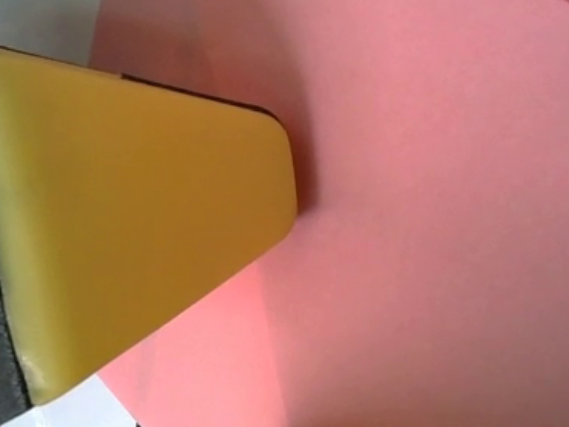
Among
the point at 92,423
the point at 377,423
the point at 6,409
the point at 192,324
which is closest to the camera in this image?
the point at 6,409

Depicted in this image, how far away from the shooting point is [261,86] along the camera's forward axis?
87 mm

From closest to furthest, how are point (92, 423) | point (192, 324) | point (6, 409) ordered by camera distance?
point (6, 409)
point (192, 324)
point (92, 423)

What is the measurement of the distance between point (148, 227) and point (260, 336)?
3.5cm

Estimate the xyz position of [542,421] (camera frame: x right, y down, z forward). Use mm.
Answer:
(29, 23, 66)

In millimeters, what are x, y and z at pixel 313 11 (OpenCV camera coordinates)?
(4, -26, 80)

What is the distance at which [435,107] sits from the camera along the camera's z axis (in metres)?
0.07

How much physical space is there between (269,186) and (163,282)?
19 mm

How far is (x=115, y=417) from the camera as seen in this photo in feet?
0.41

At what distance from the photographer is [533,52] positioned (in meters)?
0.06

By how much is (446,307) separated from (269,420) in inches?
1.47

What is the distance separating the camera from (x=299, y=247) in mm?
86

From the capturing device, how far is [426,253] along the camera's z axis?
7.4 centimetres

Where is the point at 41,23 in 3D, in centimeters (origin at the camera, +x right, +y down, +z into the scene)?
(-5.0, -3.9, 12.5)

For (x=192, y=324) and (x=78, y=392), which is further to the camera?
(x=78, y=392)

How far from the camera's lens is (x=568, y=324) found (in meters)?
0.06

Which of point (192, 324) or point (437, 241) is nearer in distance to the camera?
point (437, 241)

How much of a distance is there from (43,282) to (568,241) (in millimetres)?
53

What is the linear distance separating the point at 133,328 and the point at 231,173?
2.2cm

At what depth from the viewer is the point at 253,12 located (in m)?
0.09

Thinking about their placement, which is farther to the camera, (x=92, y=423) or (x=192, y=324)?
(x=92, y=423)

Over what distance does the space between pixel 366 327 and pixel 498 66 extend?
0.04 m

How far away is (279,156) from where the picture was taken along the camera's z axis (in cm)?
7.8
